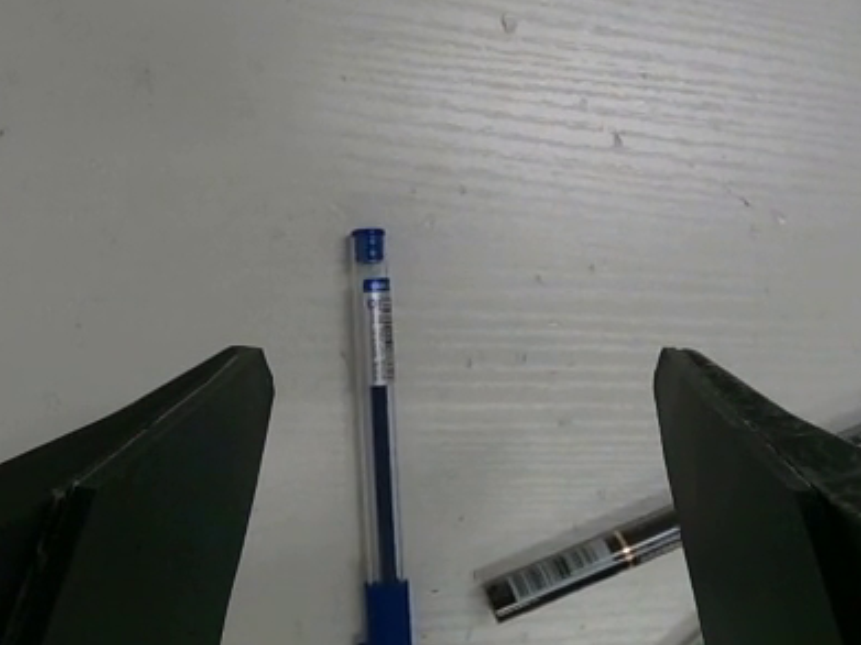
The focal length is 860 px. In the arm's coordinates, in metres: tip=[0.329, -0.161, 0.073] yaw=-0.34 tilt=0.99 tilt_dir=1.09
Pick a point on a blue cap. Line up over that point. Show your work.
Blue cap: at (366, 238)
Spot straight below the gripper: (413, 363)
Error right in the picture ≈ -0.012 m
Error up in the picture ≈ 0.030 m
Picture right, in the arm's axes = (cos(yaw), sin(yaw)) = (cos(-0.34), sin(-0.34)) = (0.943, -0.333)
Picture up, in the arm's axes = (-sin(yaw), cos(yaw)) = (0.333, 0.943)
Move = error right * picture right + error up * picture up = -0.012 * (0.943, -0.333) + 0.030 * (0.333, 0.943) = (-0.001, 0.032) m
Goal = tip + move = (0.329, -0.161) + (-0.001, 0.032) = (0.328, -0.129) m
Length of the move = sqrt((-0.001)^2 + 0.032^2) = 0.032 m
Lined up before moving (within 0.02 m)? 0.032 >= 0.02, so no
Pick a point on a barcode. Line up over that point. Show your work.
Barcode: at (586, 558)
Spot straight below the gripper: (413, 363)
Error right in the picture ≈ 0.042 m
Error up in the picture ≈ -0.048 m
Picture right, in the arm's axes = (cos(yaw), sin(yaw)) = (cos(-0.34), sin(-0.34)) = (0.943, -0.333)
Picture up, in the arm's axes = (-sin(yaw), cos(yaw)) = (0.333, 0.943)
Move = error right * picture right + error up * picture up = 0.042 * (0.943, -0.333) + (-0.048) * (0.333, 0.943) = (0.024, -0.059) m
Goal = tip + move = (0.329, -0.161) + (0.024, -0.059) = (0.353, -0.220) m
Length of the move = sqrt(0.024^2 + (-0.059)^2) = 0.064 m
Lined up before moving (within 0.02 m)? 0.064 >= 0.02, so no
